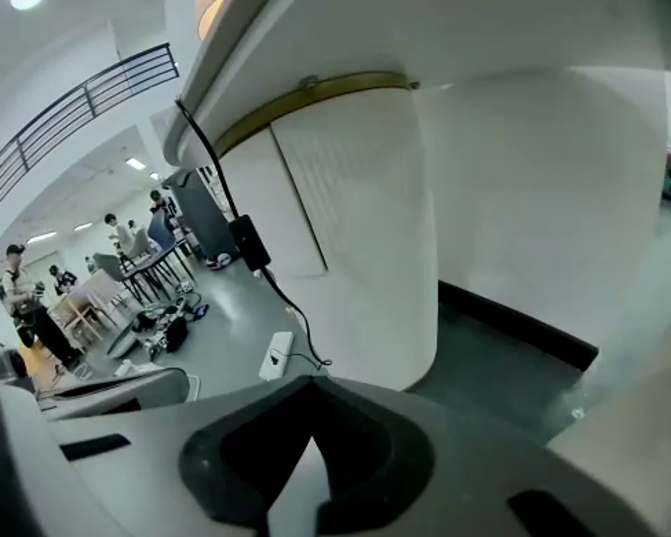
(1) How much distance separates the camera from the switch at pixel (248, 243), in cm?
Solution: Depth: 20.7 centimeters.
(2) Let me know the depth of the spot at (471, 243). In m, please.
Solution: Maybe 0.601 meters.
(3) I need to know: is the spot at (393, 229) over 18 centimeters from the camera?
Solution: Yes
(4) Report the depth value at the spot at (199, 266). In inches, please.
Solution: Around 89.4 inches.
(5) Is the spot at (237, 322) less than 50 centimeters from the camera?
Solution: No
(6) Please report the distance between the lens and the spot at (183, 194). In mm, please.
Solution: I'd estimate 1597 millimeters.
